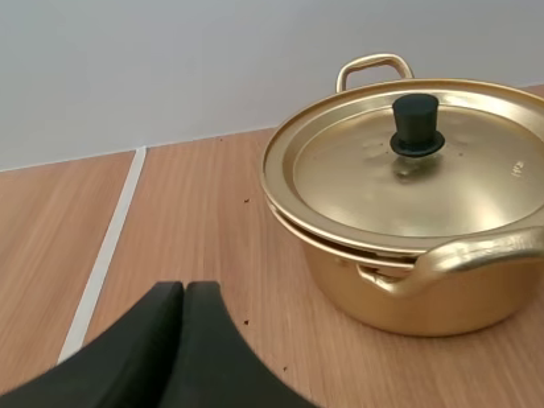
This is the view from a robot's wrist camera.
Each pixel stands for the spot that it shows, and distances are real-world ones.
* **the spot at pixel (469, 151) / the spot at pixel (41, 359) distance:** 26 cm.
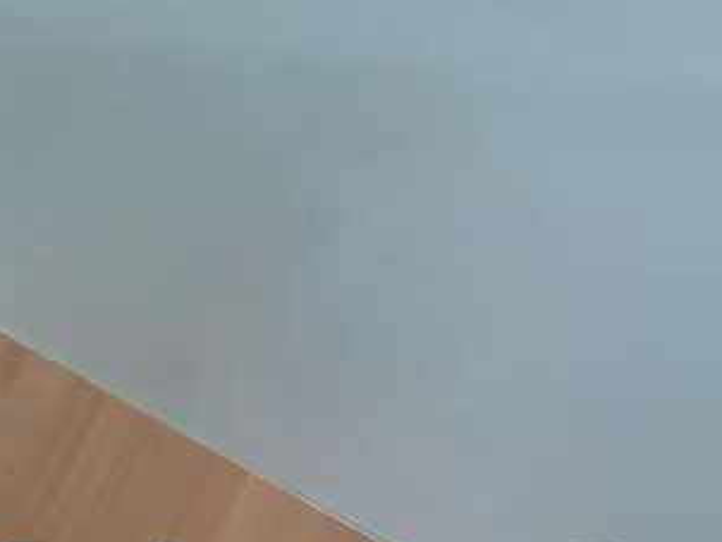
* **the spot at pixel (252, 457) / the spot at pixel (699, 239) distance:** 29 cm.
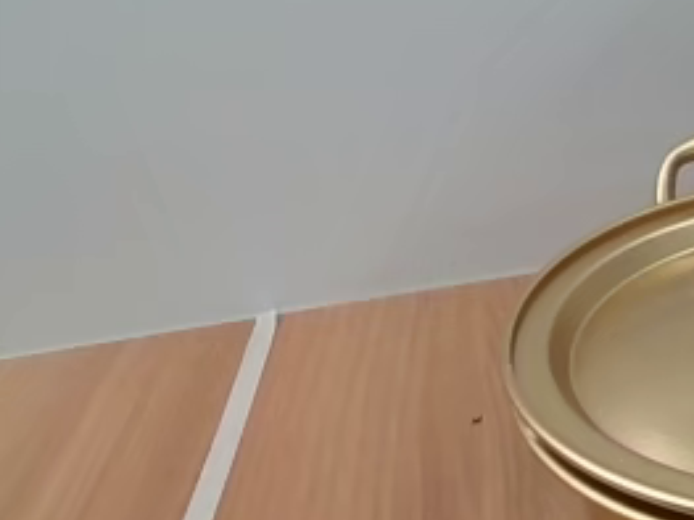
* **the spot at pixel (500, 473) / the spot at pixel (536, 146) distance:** 17 cm.
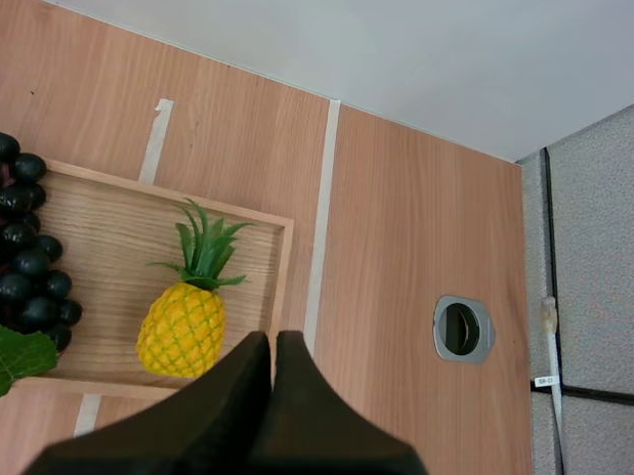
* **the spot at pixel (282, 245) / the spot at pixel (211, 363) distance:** 12 cm.
